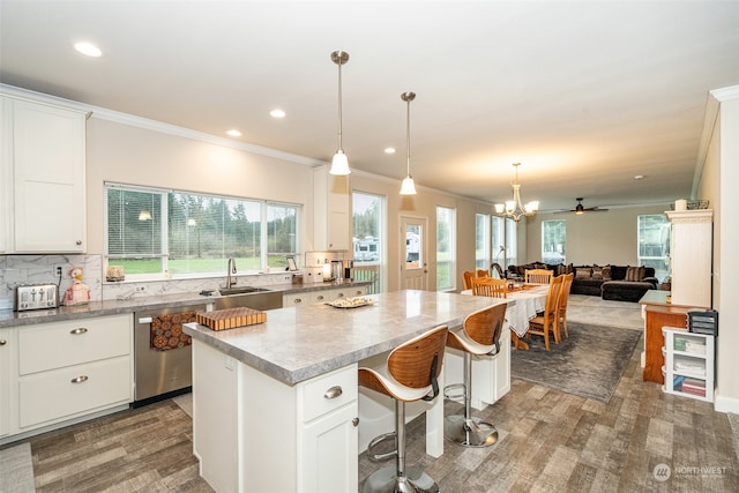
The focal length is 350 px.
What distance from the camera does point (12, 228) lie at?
103 inches

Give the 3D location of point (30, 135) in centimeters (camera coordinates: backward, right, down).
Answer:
(-266, -258, -84)

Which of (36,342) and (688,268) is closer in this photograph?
(36,342)

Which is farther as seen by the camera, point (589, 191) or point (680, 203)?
point (589, 191)

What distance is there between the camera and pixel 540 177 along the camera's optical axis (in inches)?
249

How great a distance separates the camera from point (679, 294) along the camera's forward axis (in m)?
3.45

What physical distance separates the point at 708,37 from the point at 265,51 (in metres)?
2.76

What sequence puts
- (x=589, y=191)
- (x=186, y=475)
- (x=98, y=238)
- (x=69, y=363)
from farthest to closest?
(x=589, y=191) > (x=98, y=238) > (x=69, y=363) > (x=186, y=475)

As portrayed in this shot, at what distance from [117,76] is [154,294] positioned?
6.57 feet

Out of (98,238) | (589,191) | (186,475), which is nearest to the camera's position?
(186,475)

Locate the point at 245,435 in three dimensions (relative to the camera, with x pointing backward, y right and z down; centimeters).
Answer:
(-168, -60, 91)

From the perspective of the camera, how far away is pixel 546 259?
1216 cm

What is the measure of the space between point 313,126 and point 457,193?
206 inches

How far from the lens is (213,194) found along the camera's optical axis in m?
4.07

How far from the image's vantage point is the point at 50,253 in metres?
2.77

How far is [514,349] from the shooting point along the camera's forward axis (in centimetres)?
462

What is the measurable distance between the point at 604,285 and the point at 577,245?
114 inches

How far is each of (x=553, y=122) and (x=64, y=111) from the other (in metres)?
4.44

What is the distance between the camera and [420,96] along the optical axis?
2977mm

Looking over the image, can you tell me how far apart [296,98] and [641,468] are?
3.63 metres

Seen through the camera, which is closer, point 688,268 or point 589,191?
point 688,268

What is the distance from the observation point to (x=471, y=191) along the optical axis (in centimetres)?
793

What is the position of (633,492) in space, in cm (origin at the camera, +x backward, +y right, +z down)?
(-194, 147, 137)
